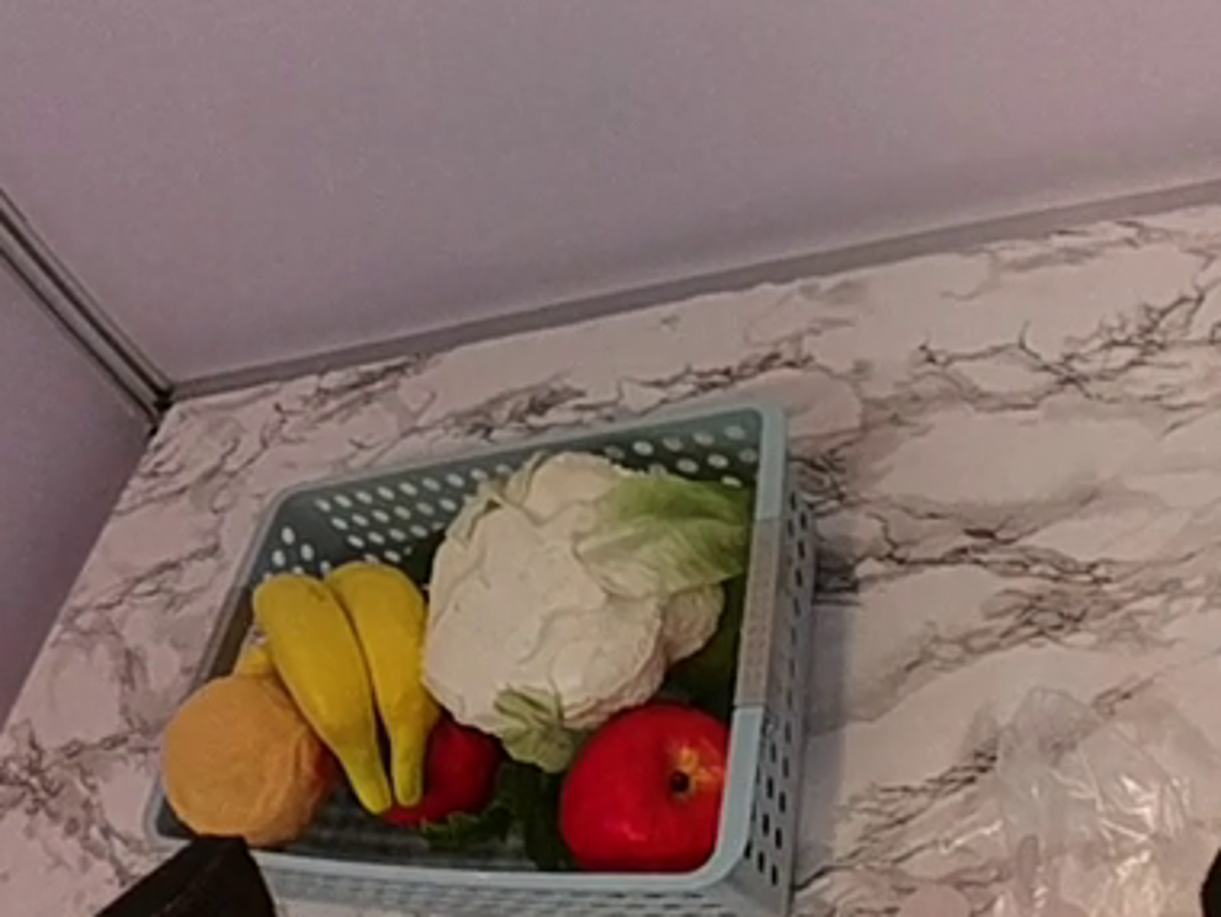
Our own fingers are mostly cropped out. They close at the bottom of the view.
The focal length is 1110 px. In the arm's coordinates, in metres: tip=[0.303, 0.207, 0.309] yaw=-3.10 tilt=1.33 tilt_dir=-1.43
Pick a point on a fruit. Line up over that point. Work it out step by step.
Fruit: at (312, 642)
Where the gripper would land: below the picture
Offset right in the picture ≈ -0.252 m
Offset up in the picture ≈ 0.194 m
Picture right, in the arm's axes = (cos(yaw), sin(yaw)) = (cos(-3.10), sin(-3.10)) = (-0.999, -0.042)
Picture up, in the arm's axes = (-sin(yaw), cos(yaw)) = (0.042, -0.999)
Move = offset right * picture right + offset up * picture up = -0.252 * (-0.999, -0.042) + 0.194 * (0.042, -0.999) = (0.260, -0.183) m
Goal = tip + move = (0.303, 0.207) + (0.260, -0.183) = (0.563, 0.024) m
Length of the move = sqrt(0.260^2 + (-0.183)^2) = 0.318 m
Lined up before the move (within 0.02 m)? 0.318 >= 0.02, so no
